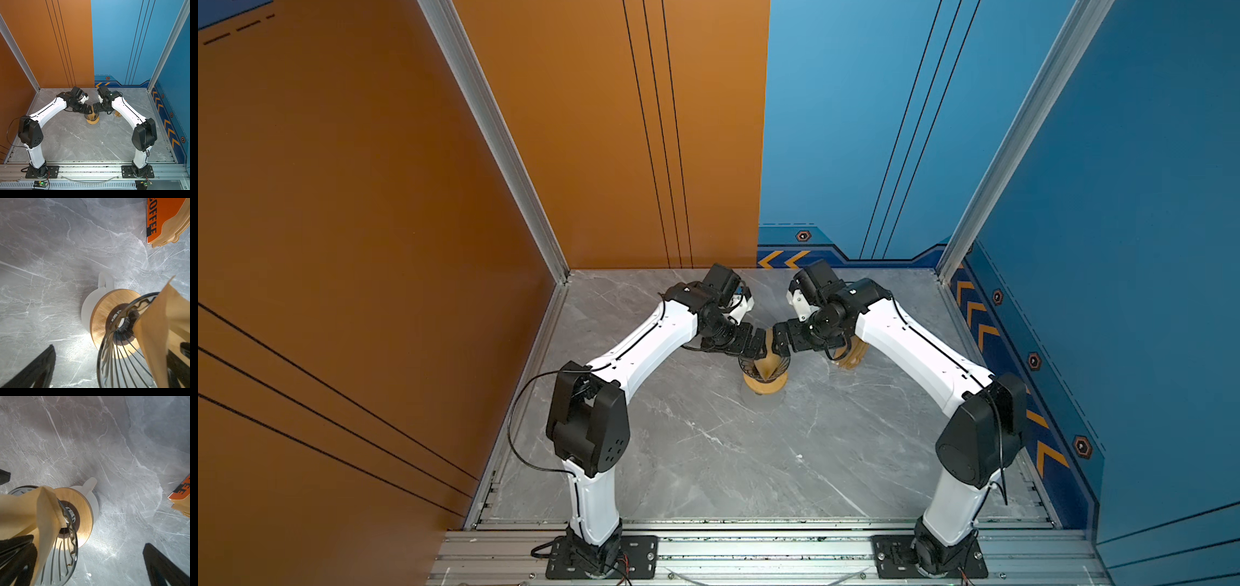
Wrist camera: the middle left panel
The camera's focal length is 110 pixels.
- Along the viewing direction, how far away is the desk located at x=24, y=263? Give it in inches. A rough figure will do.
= 8
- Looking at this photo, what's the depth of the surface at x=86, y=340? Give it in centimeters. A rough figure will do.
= 25
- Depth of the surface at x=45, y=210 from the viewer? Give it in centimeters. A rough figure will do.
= 21
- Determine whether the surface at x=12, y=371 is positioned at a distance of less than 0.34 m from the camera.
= yes
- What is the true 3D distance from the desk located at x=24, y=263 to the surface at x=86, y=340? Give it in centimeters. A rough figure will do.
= 19
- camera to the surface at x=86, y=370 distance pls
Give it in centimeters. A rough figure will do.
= 25
